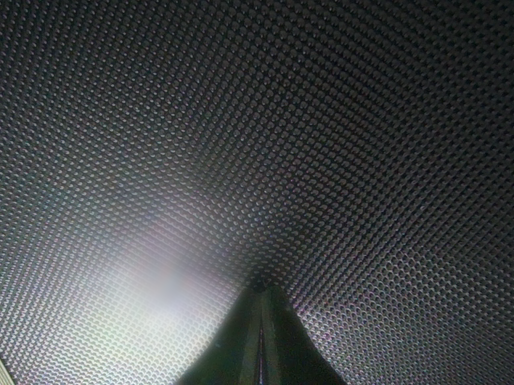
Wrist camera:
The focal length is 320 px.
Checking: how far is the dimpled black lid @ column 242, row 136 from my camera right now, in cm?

roughly 8.9 cm

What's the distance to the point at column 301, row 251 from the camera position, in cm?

roughly 9.9 cm

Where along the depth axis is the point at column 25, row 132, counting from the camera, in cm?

roughly 9.2 cm

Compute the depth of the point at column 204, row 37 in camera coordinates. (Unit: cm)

roughly 8.1 cm

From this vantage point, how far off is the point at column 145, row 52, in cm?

roughly 8.4 cm

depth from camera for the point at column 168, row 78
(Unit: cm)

roughly 8.5 cm

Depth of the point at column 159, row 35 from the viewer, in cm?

roughly 8.2 cm

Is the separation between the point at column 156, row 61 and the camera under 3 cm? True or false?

false

